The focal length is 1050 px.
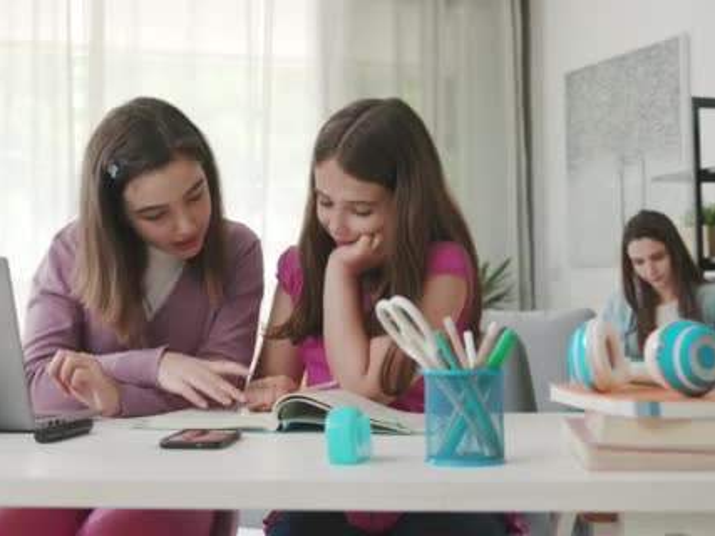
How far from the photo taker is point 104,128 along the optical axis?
1550mm

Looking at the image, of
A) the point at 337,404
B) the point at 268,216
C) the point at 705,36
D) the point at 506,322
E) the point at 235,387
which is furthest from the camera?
the point at 268,216

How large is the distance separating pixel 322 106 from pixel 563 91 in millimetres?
1143

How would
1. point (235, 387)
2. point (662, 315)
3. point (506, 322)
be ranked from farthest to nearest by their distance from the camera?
1. point (662, 315)
2. point (506, 322)
3. point (235, 387)

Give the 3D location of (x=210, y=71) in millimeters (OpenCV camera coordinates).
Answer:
(-665, -888, 4696)

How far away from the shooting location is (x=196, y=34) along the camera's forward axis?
4674 millimetres

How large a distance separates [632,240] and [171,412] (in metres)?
2.42

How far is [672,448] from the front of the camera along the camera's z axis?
848mm

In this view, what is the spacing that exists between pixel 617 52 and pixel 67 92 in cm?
237

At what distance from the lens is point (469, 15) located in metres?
5.12

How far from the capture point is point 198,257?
161cm

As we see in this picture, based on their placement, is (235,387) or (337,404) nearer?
(337,404)

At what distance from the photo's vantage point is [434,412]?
0.90 meters

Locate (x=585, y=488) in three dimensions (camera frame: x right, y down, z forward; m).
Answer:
(0.17, 0.17, 0.80)

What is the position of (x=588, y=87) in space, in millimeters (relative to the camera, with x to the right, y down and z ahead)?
(1036, -808, 4736)

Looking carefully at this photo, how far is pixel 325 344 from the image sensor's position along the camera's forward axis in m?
1.47

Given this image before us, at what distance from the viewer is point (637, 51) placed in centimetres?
442

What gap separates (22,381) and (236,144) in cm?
370

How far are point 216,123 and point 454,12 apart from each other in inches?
51.3

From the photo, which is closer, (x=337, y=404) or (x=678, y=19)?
(x=337, y=404)

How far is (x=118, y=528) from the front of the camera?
1176 millimetres

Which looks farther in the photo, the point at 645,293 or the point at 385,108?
the point at 645,293

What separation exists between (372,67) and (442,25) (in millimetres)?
415
